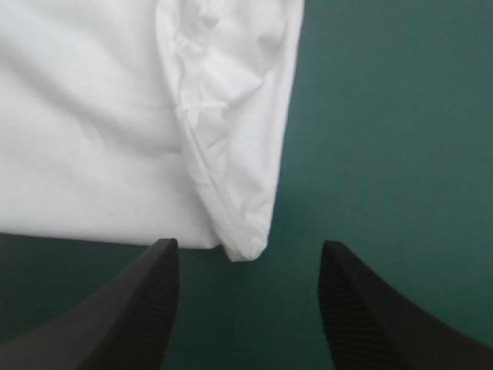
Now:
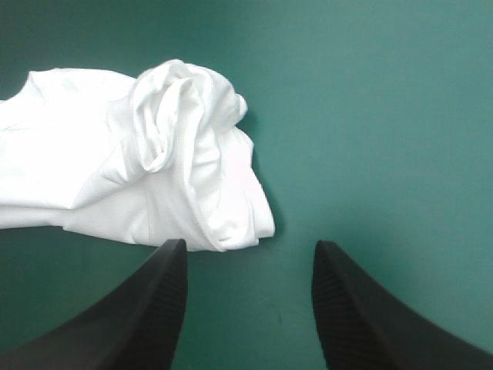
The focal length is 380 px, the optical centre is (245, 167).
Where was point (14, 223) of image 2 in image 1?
out of view
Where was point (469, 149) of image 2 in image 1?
out of view
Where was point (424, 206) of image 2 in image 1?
out of view
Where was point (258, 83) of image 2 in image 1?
out of view
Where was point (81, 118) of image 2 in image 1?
out of view
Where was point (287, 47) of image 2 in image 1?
out of view
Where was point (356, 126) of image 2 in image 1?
out of view
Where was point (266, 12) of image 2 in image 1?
out of view
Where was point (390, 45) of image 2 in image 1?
out of view
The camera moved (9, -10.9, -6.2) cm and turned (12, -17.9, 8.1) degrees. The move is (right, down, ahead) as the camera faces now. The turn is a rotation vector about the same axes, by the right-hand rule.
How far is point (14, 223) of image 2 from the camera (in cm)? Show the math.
Same point in image 1: out of view, so can't triangulate
Depth ≈ 34.4 cm
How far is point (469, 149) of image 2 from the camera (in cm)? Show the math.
Same point in image 1: out of view, so can't triangulate
Depth ≈ 25.1 cm
